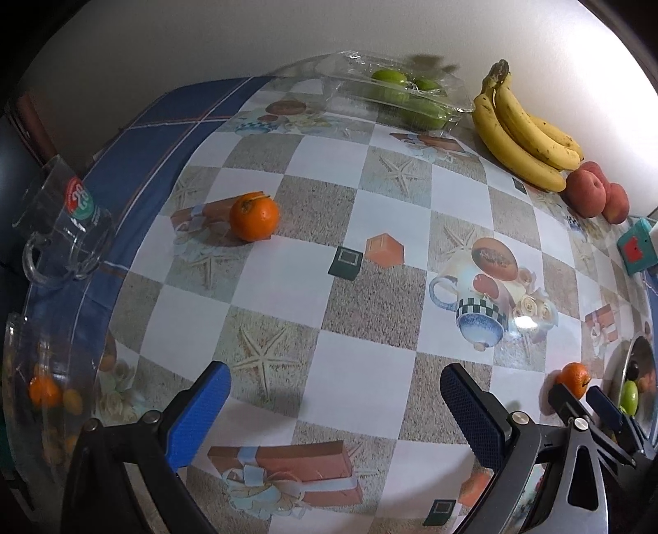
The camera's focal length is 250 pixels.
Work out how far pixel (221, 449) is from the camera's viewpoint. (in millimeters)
132
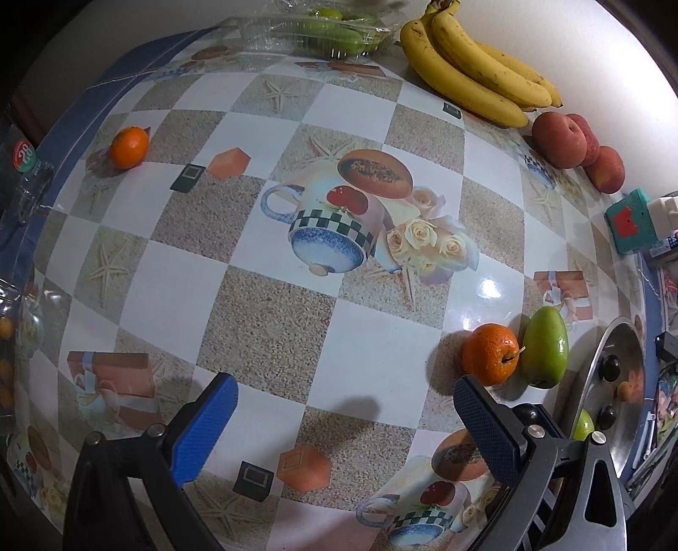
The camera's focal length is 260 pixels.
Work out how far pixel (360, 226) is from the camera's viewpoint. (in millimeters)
154
